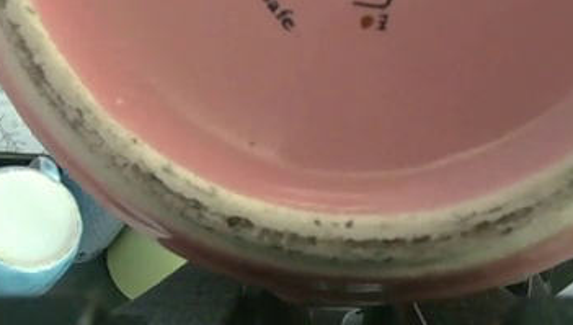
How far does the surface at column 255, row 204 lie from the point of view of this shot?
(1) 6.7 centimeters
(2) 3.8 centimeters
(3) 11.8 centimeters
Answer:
1
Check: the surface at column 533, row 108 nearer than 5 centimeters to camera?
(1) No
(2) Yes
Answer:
1
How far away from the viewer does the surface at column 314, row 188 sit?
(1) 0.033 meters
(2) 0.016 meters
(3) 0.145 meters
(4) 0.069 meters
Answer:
4
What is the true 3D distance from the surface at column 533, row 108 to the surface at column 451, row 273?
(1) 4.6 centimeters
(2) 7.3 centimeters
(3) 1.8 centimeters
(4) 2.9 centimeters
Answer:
3
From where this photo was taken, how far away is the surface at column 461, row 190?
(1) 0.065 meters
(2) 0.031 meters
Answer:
1
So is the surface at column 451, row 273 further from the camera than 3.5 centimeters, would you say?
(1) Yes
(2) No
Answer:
1
